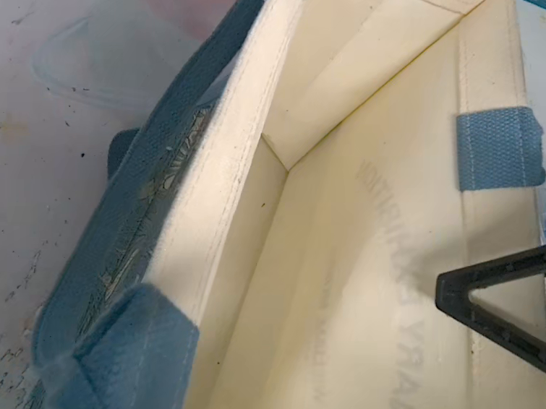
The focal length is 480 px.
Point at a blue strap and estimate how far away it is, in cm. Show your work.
Position in the image: (499, 134)
Edge pixels: (497, 109), (503, 187)
Apparent size = sqrt((503 - 497)**2 + (187 - 109)**2) = 78 px
Physical size ~ 3.9 cm
Distance = focal length * physical size / apparent size = 480 * 3.9 / 78 = 24.0 cm
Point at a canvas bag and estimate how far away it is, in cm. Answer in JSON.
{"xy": [316, 178], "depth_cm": 34.9}
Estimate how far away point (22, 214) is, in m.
0.325
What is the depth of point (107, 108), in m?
0.380
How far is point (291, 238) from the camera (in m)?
0.341
